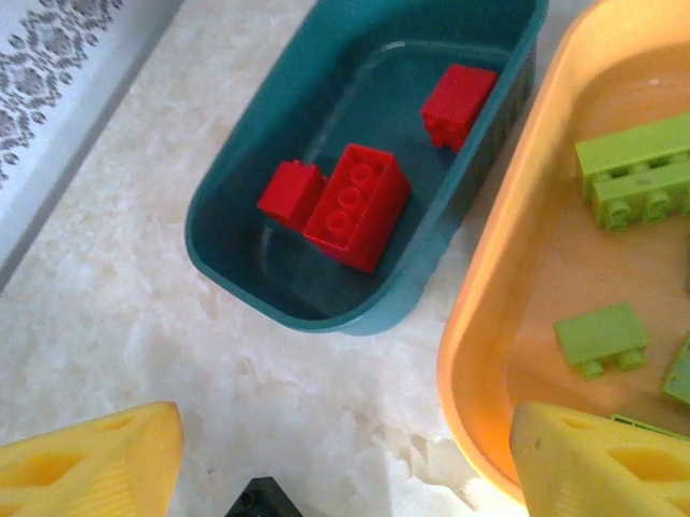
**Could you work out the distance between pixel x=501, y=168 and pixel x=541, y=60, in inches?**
3.3 in or so.

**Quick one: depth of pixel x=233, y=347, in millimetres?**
Maybe 306 mm.

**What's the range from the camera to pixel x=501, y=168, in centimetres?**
That's 26.3 cm.

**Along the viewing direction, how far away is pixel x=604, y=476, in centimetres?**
Looks like 6.2 cm.

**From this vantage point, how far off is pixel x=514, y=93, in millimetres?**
Its depth is about 230 mm.

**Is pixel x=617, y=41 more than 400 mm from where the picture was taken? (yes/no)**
No.

